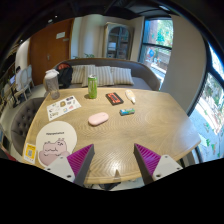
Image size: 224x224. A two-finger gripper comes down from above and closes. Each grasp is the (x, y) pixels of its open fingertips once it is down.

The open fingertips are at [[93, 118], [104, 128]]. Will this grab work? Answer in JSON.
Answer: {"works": false, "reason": "finger_hits_object"}

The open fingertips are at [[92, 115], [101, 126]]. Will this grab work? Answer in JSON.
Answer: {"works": true}

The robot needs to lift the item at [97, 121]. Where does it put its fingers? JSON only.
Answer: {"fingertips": [[98, 112], [108, 122]]}

